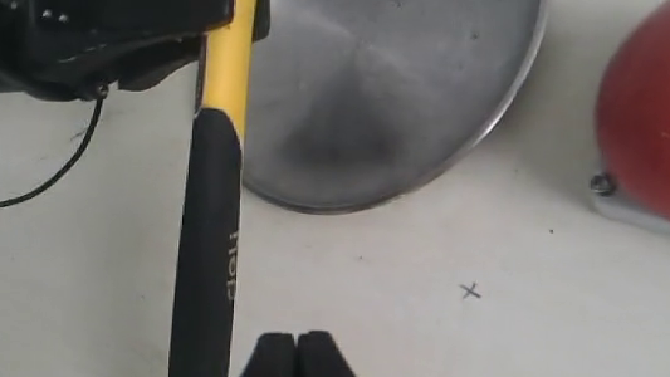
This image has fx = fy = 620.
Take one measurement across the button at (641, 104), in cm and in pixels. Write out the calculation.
True size ≈ 7.3 cm
Edges: (641, 21), (641, 225)
Apparent size = 225 - 21 = 204 px
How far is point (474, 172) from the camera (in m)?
0.284
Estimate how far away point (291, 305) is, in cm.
32.5
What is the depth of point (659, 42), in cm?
19.5
